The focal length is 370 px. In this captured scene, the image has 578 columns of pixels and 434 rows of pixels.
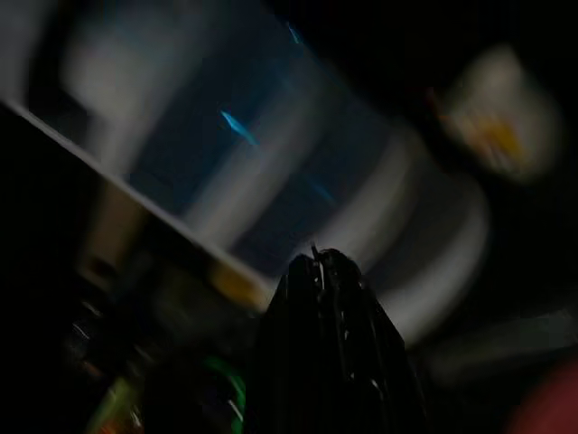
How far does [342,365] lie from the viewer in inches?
2.70

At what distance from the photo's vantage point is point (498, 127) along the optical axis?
32.5cm

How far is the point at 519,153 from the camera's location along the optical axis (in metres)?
0.324

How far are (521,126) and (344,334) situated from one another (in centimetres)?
32.4

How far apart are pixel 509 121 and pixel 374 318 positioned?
315mm

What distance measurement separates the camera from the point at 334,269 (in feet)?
0.300

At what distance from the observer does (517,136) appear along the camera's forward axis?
1.049 ft

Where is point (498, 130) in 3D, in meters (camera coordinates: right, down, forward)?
(0.185, -0.074, 0.325)

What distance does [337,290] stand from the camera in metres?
0.085

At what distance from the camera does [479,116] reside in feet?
1.126

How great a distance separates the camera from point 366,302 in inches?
3.22

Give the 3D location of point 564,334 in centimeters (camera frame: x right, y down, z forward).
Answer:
(17.8, 7.9, 23.8)

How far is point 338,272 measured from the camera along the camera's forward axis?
0.091m

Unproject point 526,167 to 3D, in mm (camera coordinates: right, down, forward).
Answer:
(214, -42, 333)

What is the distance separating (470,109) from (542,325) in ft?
0.674
